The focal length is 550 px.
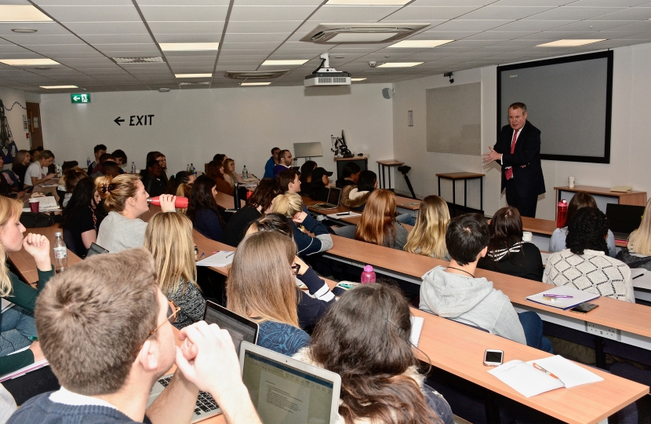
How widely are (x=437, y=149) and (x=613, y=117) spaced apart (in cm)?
427

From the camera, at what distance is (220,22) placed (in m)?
4.29

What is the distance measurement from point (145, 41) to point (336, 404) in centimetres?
452

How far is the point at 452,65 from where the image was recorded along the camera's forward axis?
8828 millimetres

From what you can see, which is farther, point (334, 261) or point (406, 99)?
point (406, 99)

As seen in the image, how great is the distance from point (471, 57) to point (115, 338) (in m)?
7.50

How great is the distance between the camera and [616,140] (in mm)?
7254

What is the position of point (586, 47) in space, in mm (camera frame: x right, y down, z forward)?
(3329, -2097, 6992)

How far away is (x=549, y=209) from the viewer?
334 inches

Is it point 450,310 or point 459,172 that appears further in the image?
point 459,172

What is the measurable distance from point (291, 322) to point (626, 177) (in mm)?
6488

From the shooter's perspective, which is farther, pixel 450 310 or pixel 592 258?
pixel 592 258

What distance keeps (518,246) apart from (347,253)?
1.36m

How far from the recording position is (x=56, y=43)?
16.4 ft

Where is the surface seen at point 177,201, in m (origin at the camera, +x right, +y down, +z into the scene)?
(-1.15, -0.08, 4.27)

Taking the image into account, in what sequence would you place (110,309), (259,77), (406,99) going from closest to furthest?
(110,309), (259,77), (406,99)

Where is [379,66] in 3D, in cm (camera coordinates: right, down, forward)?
(83, -225, 847)

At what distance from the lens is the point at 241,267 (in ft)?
7.53

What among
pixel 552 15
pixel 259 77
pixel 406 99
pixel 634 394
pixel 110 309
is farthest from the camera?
pixel 406 99

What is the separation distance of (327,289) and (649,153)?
18.6 ft

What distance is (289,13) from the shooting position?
160 inches

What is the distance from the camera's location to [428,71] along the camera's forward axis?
32.1ft

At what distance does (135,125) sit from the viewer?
39.7 ft
